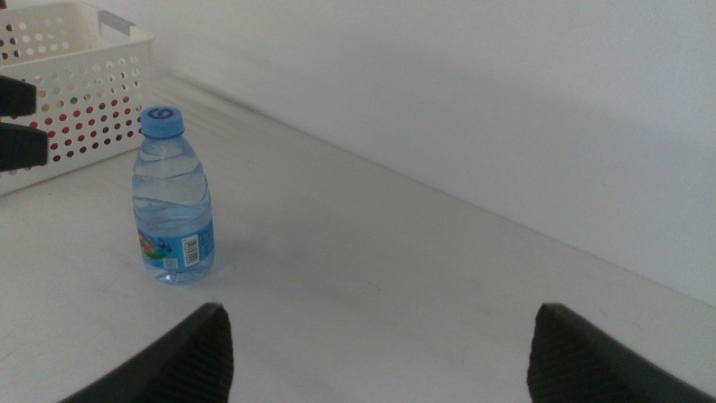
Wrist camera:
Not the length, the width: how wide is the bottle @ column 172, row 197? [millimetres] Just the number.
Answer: 60
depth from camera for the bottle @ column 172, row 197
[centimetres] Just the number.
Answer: 41.9
